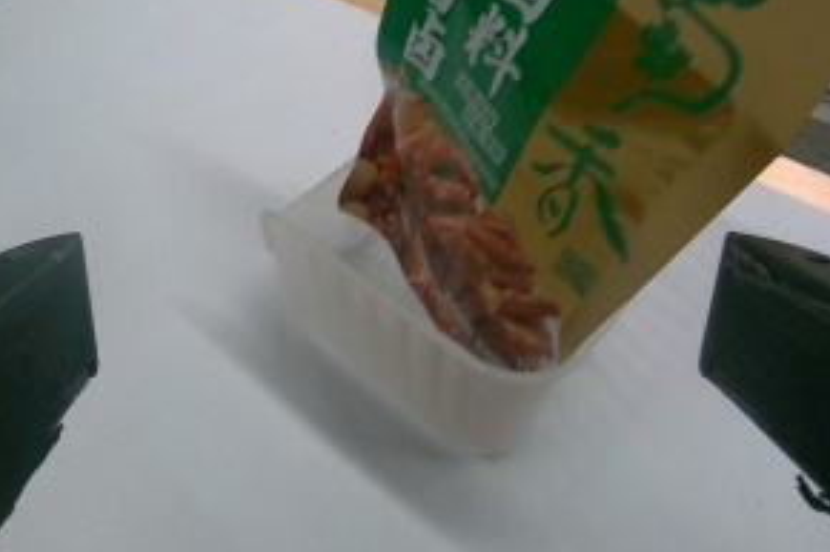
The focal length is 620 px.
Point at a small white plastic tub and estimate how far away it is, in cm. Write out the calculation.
Position in the image: (467, 398)
Endpoints: (265, 223), (539, 398)
Span in pixels = √((539 − 265)² + (398 − 223)²) = 325 px
Actual span ≈ 13.1 cm
Distance from the camera = focal length × actual span ÷ span in pixels = 620 × 13.1 ÷ 325 = 25.0 cm
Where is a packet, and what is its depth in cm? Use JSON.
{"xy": [628, 18], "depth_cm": 16.0}
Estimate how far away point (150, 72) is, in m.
0.46
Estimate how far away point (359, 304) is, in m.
0.25
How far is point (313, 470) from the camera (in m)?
0.27
